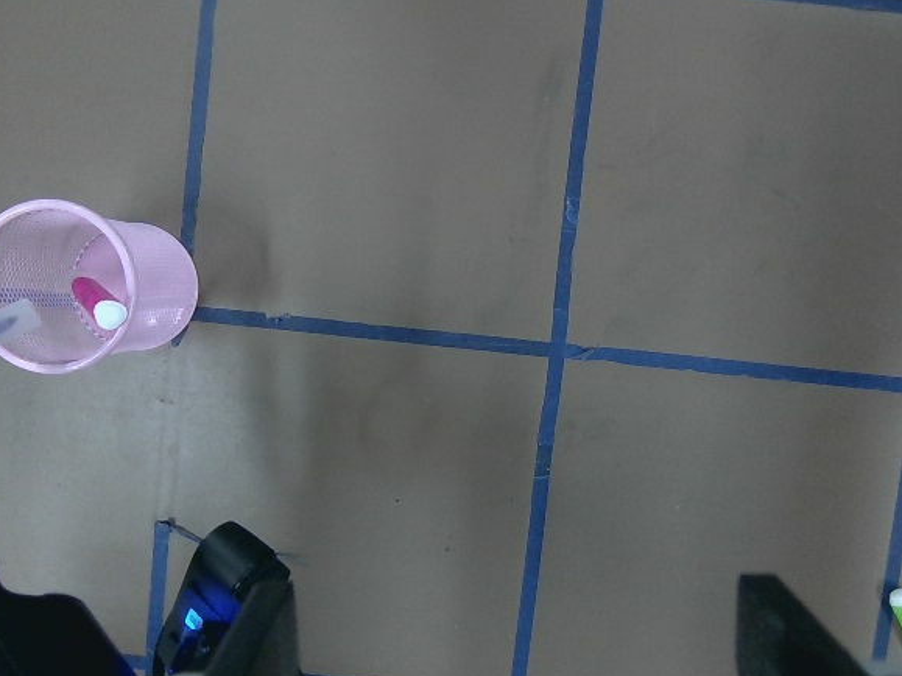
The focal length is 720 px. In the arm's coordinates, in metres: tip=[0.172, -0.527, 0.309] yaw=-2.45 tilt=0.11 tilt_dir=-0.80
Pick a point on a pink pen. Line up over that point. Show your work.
Pink pen: pixel (109, 313)
Going straight down, the gripper lands at: (483, 421)
Offset right in the picture: about -0.186 m
Offset up in the picture: about 0.071 m
Picture right, in the arm's axes = (cos(yaw), sin(yaw)) = (cos(-2.45), sin(-2.45)) = (-0.770, -0.638)
Picture up, in the arm's axes = (-sin(yaw), cos(yaw)) = (0.638, -0.770)
Move = offset right * picture right + offset up * picture up = -0.186 * (-0.770, -0.638) + 0.071 * (0.638, -0.770) = (0.189, 0.064) m
New position = tip + move = (0.172, -0.527) + (0.189, 0.064) = (0.361, -0.463) m
Length of the move = sqrt(0.189^2 + 0.064^2) = 0.200 m
Lined up before moving (within 0.02 m)? 0.200 >= 0.02, so no
